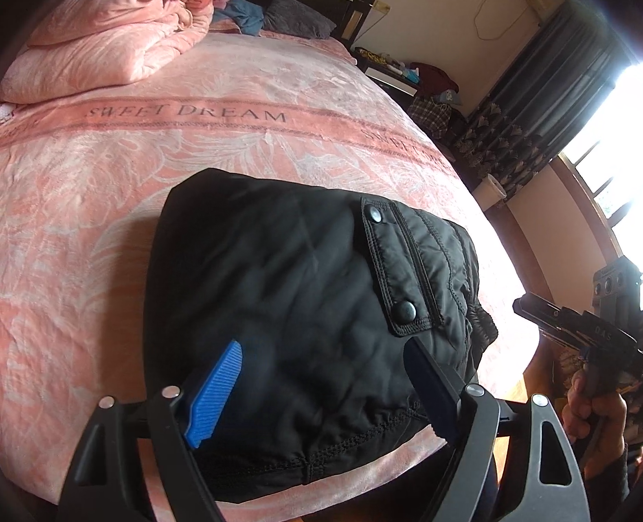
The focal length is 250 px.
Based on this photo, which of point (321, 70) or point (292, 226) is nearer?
point (292, 226)

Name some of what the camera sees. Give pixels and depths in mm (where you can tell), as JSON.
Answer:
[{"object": "cluttered side table", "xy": [404, 65], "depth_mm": 1415}, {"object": "black pants", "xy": [282, 281], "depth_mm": 153}, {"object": "curtained bright window", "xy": [632, 118]}]

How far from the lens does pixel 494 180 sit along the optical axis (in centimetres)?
162.3

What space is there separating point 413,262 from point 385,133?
483 mm

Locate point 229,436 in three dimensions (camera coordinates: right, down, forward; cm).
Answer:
(-4.7, 8.9, 9.7)

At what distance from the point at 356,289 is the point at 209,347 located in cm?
10.0

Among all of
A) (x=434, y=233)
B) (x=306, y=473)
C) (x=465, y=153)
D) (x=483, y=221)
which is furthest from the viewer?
(x=465, y=153)

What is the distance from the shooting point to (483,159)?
188.7 cm

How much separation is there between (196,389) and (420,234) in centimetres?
21.2

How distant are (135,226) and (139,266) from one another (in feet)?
0.16

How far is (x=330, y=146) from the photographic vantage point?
1.323ft

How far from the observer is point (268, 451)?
0.10 meters

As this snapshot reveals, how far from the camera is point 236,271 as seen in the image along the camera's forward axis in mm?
147

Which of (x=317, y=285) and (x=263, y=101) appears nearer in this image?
(x=317, y=285)

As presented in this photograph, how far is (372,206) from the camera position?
207mm

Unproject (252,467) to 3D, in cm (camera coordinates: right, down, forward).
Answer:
(-3.6, 10.6, 9.2)

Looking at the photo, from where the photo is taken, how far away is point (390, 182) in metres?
0.42

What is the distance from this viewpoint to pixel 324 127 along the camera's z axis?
0.44m
